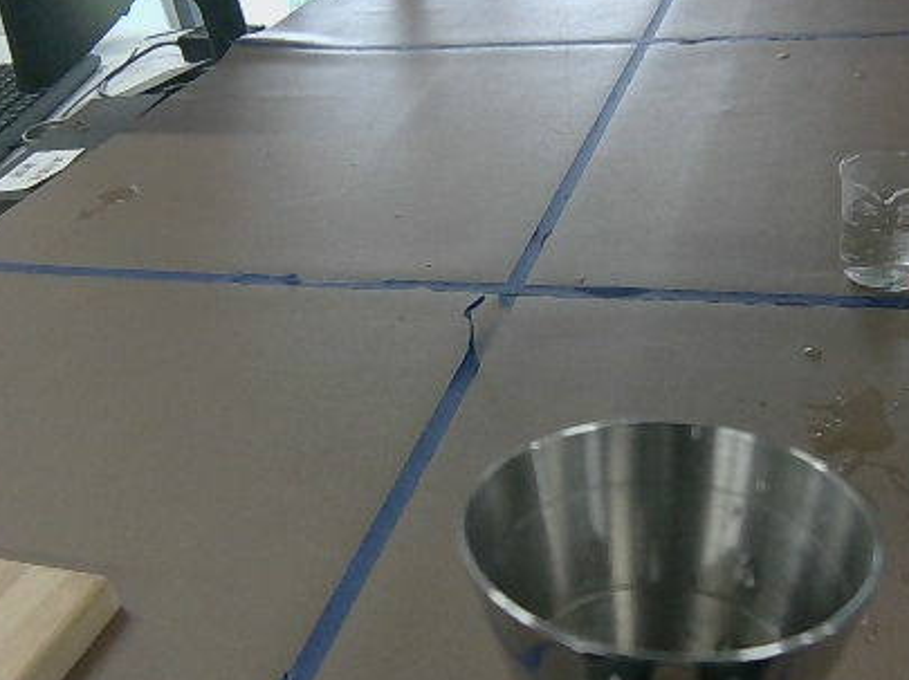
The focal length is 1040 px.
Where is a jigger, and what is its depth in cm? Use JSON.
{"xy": [676, 678], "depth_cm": 15.9}
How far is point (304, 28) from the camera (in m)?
1.04
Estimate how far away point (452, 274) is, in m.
0.59
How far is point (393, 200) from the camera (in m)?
0.69
